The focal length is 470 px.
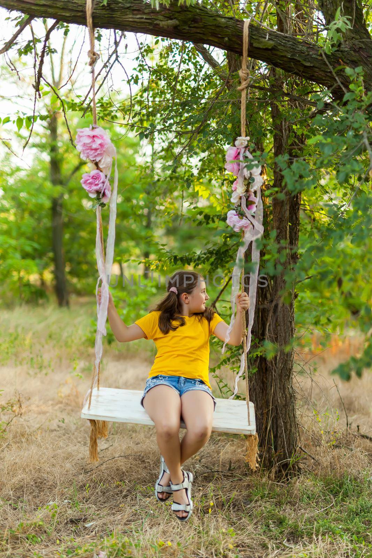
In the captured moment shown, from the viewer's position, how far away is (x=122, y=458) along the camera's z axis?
10.3 feet

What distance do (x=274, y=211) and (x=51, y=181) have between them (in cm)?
733

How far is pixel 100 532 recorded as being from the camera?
94.8 inches

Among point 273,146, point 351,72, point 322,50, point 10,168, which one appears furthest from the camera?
point 10,168

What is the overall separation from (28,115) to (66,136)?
24.0 ft

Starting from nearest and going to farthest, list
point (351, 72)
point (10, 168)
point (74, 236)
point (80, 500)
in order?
1. point (351, 72)
2. point (80, 500)
3. point (10, 168)
4. point (74, 236)

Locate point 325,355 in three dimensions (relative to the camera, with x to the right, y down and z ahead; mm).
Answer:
(1679, 919, 5656)

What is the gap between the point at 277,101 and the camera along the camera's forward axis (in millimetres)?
2670

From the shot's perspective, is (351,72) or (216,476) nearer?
(351,72)

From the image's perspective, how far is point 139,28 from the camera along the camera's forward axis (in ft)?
7.45

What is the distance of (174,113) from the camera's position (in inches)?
117

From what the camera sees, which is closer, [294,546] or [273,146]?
[294,546]

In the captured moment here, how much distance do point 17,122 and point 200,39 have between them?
4.00 feet

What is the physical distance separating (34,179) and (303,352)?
735 centimetres

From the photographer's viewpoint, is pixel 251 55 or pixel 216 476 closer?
pixel 251 55

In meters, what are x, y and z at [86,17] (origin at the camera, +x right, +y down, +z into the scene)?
(-0.48, -1.26, 2.26)

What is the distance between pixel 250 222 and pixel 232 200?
15cm

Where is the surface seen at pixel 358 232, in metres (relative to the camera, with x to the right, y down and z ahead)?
(0.61, -0.17, 1.66)

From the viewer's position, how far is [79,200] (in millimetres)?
10203

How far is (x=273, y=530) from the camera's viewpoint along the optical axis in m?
2.43

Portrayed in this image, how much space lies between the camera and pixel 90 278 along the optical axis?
11.4 metres

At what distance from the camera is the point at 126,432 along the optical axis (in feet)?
12.2

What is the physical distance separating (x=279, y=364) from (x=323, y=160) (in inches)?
57.3
